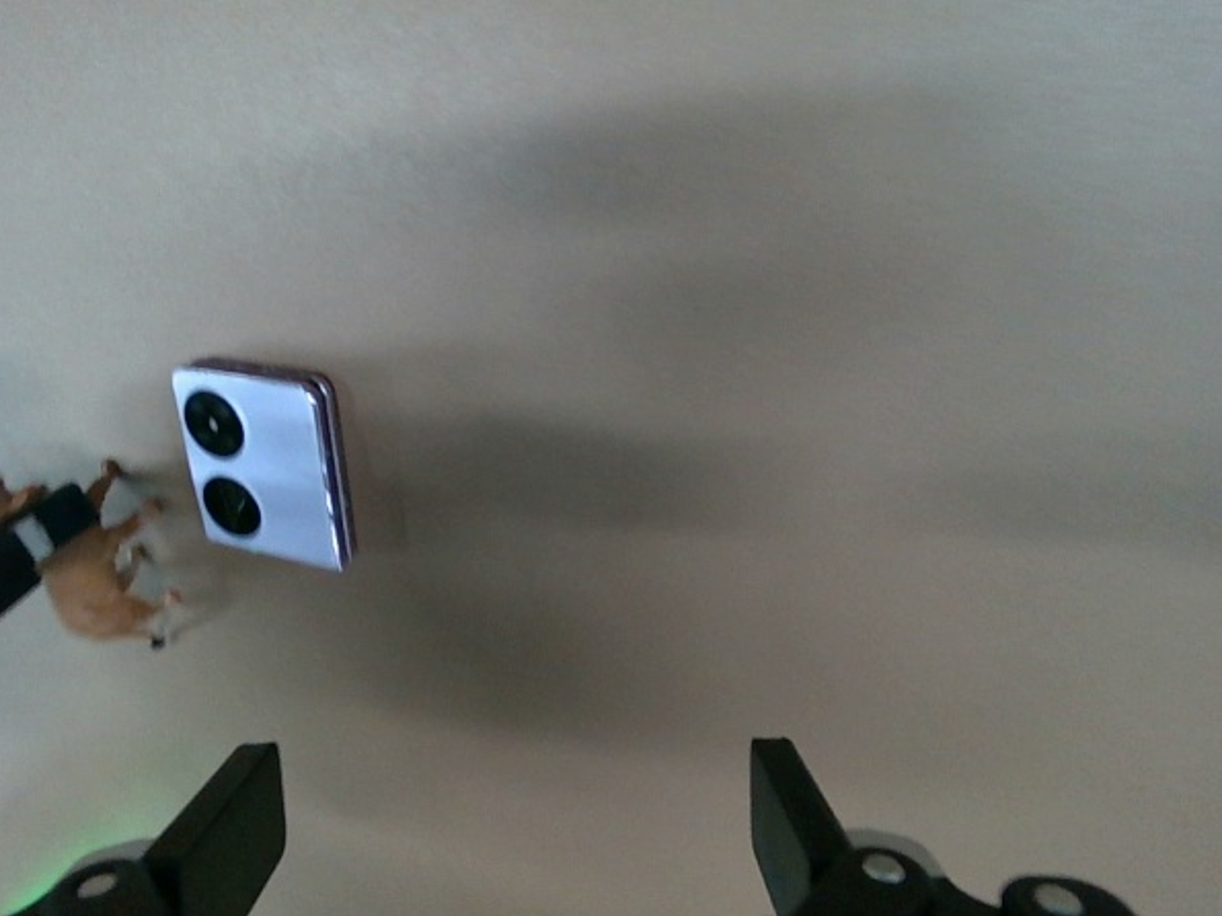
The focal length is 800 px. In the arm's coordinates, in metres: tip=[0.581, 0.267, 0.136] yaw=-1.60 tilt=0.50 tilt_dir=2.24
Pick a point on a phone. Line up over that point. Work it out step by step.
Phone: at (261, 426)
Going straight down, the gripper lands at: (690, 478)
Error right in the image: about -0.174 m
Error up in the image: about 0.003 m
Image right, in the arm's axes = (cos(yaw), sin(yaw)) = (cos(-1.60), sin(-1.60)) = (-0.029, -1.000)
Image up, in the arm's axes = (-sin(yaw), cos(yaw)) = (1.000, -0.029)
Move = error right * image right + error up * image up = -0.174 * (-0.029, -1.000) + 0.003 * (1.000, -0.029) = (0.008, 0.174) m
Goal = tip + move = (0.581, 0.267) + (0.008, 0.174) = (0.589, 0.441) m
Distance to move = sqrt(0.008^2 + 0.174^2) = 0.174 m
Lined up to begin with (within 0.02 m)? 0.174 >= 0.02, so no
